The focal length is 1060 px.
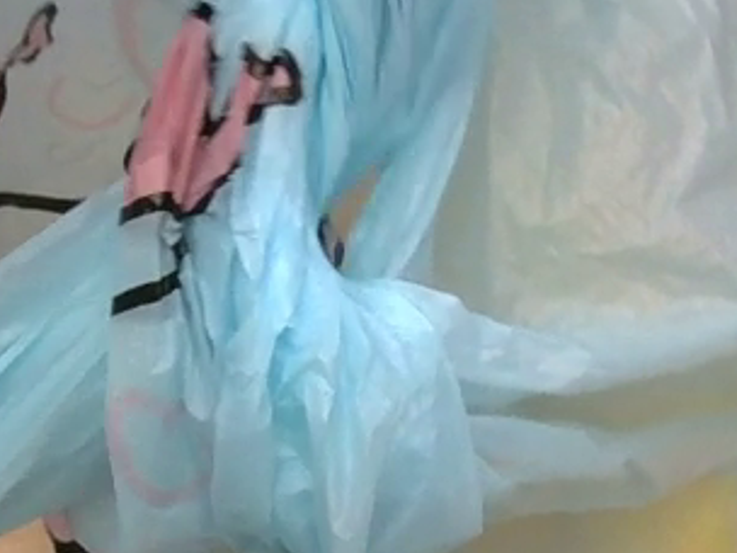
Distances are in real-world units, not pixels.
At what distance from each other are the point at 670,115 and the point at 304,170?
52mm

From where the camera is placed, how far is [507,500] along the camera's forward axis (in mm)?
127

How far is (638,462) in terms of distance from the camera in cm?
13.9

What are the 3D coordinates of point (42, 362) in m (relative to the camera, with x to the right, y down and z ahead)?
(-0.041, 0.011, 0.131)

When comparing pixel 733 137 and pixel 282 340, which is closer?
pixel 282 340

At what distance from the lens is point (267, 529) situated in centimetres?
11.9

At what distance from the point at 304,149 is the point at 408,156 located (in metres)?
0.01

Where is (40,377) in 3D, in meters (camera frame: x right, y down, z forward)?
(-0.041, 0.013, 0.130)

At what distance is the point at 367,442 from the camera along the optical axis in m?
0.11

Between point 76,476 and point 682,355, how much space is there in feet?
0.26

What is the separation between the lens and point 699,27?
0.14 metres

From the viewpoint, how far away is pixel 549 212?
0.455 ft

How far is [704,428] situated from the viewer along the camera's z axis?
0.15 meters

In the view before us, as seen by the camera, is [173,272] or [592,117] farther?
[592,117]

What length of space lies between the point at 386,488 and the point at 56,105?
0.09m

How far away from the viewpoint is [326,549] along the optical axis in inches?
4.45

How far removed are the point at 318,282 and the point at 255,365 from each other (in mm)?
11

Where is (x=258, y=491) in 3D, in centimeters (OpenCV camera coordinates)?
(-1.3, 2.4, 11.7)

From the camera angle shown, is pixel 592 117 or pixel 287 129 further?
pixel 592 117

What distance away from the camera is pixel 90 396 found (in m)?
0.13
